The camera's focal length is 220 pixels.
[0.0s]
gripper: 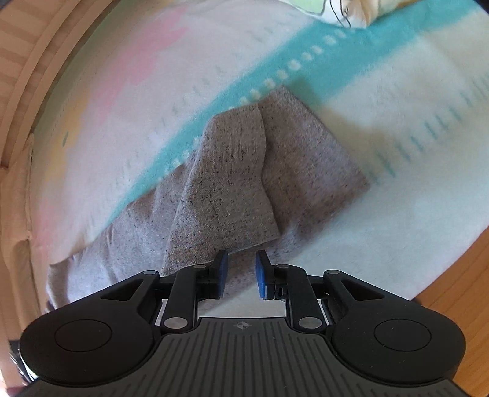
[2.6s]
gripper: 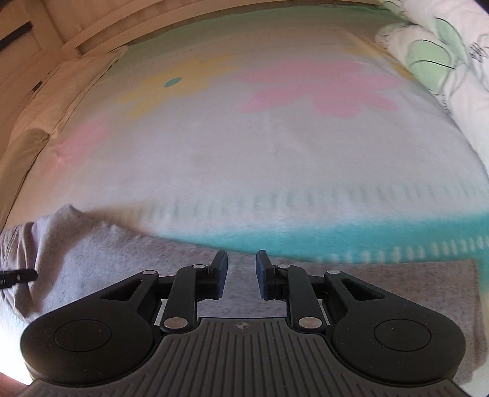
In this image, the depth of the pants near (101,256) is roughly 10.7 inches.
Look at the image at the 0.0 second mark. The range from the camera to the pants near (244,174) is 7.7 inches.
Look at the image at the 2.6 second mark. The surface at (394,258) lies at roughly 7.7 inches from the camera.
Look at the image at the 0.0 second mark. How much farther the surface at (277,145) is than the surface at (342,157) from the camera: 1.1 inches.
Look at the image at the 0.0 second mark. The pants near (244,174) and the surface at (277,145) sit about 1.5 inches from each other.
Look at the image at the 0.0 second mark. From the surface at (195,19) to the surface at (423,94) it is 14.7 inches.
